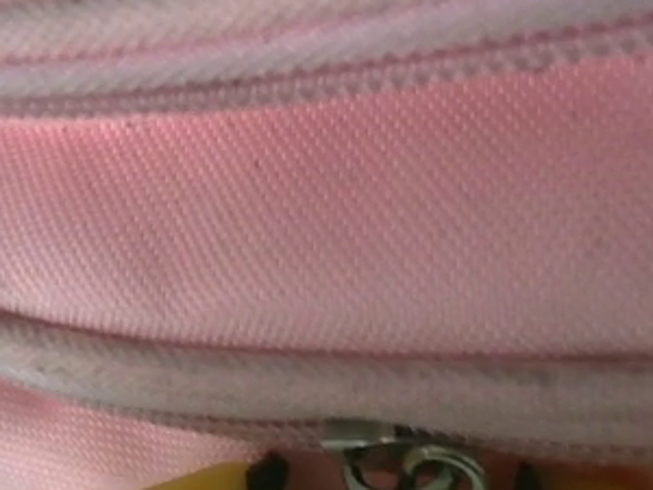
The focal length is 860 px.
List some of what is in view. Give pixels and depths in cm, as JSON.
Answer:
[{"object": "slider", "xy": [395, 467], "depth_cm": 8.2}]

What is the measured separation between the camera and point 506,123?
0.222ft

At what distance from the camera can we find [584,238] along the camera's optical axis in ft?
0.223

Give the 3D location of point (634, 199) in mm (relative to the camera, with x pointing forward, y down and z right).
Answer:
(66, -4, 24)

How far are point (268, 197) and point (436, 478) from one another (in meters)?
0.031

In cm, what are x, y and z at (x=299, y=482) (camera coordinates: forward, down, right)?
(8.9, 2.4, -0.3)

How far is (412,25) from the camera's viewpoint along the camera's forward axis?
0.216 feet

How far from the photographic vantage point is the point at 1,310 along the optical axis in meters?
0.088

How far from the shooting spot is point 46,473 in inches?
3.86

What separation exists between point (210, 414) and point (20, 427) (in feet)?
0.094

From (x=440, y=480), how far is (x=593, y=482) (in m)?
0.016

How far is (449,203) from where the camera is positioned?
0.070 meters

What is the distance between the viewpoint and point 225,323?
0.255ft

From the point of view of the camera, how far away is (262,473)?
8.7cm

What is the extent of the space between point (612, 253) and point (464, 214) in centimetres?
1.2
